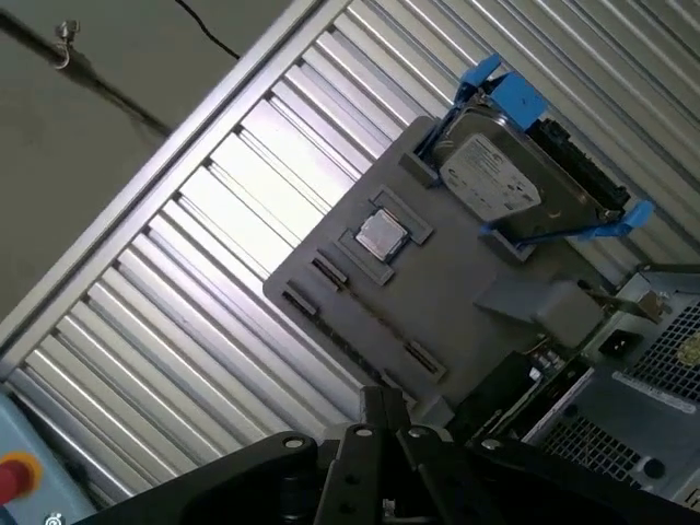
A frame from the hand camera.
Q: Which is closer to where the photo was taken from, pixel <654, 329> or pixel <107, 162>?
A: pixel <654, 329>
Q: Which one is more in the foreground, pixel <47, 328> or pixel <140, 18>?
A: pixel <47, 328>
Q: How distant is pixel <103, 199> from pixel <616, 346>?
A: roughly 115.1cm
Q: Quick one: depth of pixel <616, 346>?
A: roughly 34.0cm
